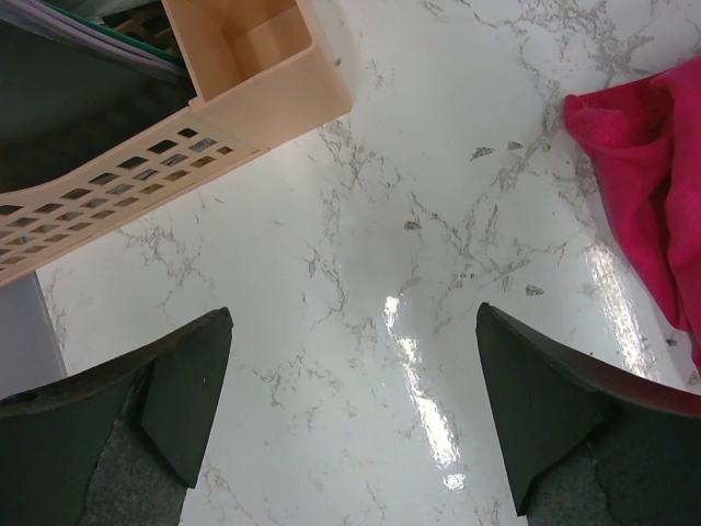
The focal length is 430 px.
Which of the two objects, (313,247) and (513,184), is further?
(313,247)

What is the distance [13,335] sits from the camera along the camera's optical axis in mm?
353

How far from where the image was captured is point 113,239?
1.055 ft

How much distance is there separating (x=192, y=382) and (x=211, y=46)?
0.695 ft

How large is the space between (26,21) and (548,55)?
10.17 inches

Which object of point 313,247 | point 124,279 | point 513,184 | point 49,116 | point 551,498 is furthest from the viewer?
point 124,279

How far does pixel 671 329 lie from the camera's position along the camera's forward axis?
25.1 cm

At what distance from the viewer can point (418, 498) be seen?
0.283 meters

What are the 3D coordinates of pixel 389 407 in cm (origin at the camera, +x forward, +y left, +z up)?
(28.5, -2.2, -9.5)

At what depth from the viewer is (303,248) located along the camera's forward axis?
293 mm

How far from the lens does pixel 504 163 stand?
0.266m

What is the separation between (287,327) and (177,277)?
0.090 metres

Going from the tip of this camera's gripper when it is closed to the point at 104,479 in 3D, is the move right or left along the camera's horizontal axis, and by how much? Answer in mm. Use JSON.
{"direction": "left", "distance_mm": 43}

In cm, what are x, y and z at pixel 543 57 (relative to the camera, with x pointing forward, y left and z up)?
(26.0, -11.4, 12.6)

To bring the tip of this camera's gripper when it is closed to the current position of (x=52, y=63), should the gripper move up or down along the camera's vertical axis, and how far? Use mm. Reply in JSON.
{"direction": "up", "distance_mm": 92}

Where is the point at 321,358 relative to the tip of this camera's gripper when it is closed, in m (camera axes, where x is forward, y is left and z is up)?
(0.143, 0.022, -0.046)

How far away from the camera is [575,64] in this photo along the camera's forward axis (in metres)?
0.256

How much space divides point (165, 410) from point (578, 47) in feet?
0.947

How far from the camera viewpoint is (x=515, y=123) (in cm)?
26.4

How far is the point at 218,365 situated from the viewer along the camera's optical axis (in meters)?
0.136

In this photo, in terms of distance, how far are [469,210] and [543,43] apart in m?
0.111

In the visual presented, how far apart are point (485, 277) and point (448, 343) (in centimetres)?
4.8

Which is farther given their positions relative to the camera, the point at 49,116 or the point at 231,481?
the point at 231,481

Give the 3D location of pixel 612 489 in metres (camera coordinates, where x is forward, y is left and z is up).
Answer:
(0.071, -0.043, -0.037)

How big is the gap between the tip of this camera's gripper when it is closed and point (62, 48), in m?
0.139

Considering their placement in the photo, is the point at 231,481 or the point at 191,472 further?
the point at 231,481

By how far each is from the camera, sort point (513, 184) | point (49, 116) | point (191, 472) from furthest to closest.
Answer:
1. point (513, 184)
2. point (49, 116)
3. point (191, 472)
